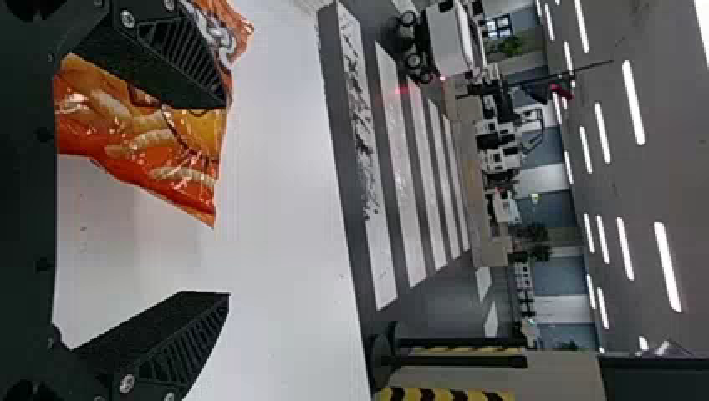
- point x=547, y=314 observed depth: 12.3 meters
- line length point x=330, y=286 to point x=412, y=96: 4.0 meters
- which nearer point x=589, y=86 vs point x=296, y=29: Point x=296, y=29
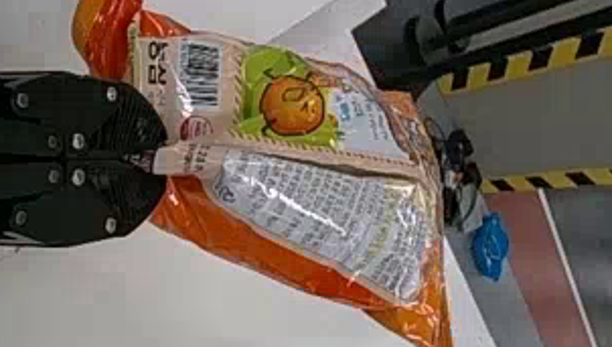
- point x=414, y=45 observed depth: 2.1 meters
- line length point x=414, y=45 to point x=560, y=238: 2.2 meters
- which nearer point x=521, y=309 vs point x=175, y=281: Point x=175, y=281
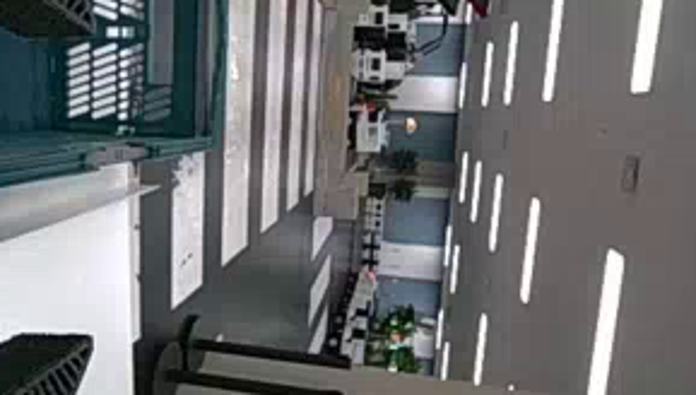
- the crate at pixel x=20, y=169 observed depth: 0.2 meters
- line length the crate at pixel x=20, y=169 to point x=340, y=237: 9.9 meters
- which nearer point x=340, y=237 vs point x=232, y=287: Point x=232, y=287
